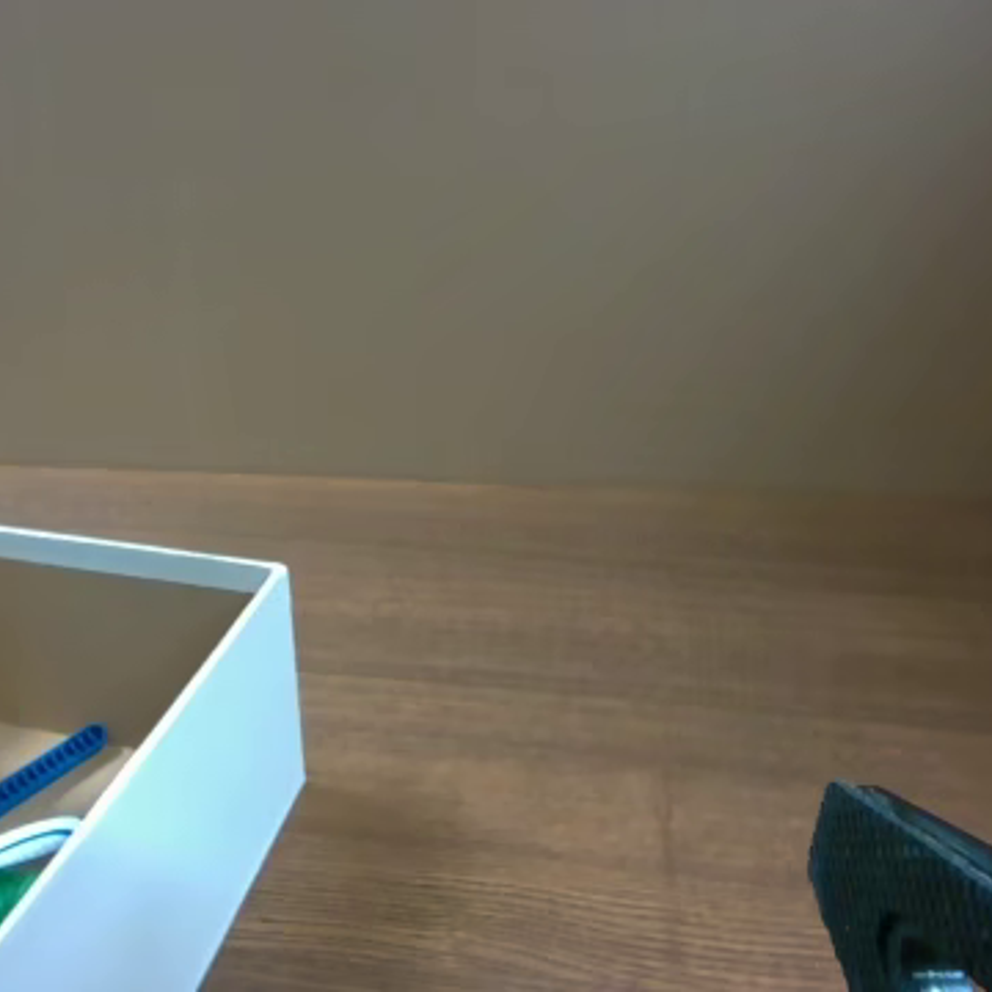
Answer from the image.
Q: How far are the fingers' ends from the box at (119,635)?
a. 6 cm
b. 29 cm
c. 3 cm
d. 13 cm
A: b. 29 cm
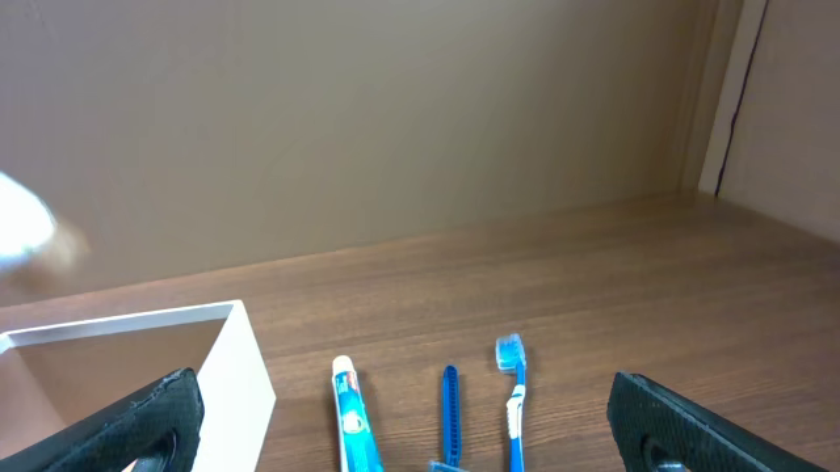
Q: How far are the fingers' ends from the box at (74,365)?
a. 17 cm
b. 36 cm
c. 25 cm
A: b. 36 cm
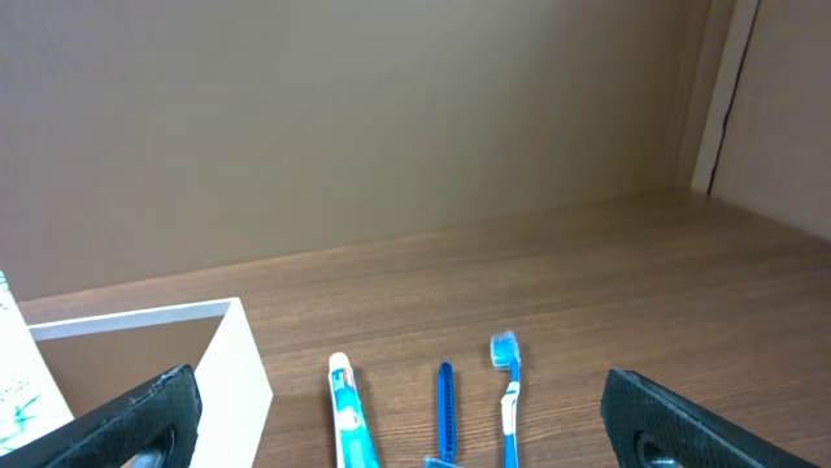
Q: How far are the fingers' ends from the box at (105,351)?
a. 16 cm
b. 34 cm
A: b. 34 cm
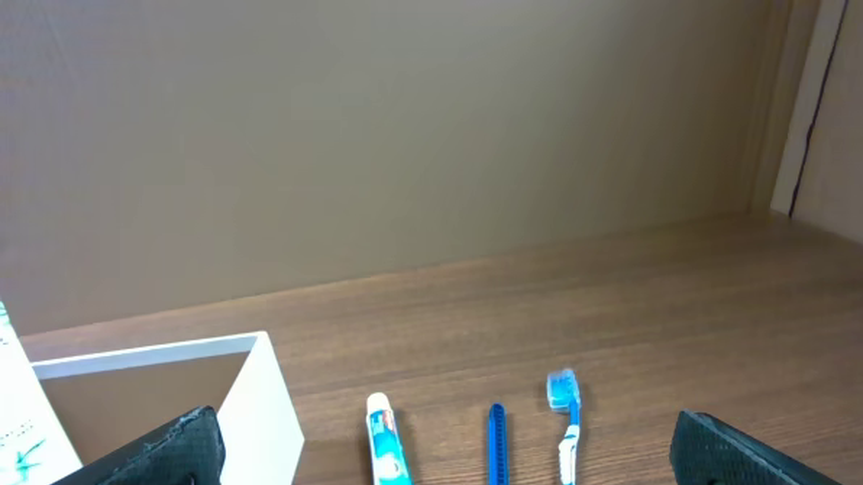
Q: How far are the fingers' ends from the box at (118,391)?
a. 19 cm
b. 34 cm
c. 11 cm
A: b. 34 cm
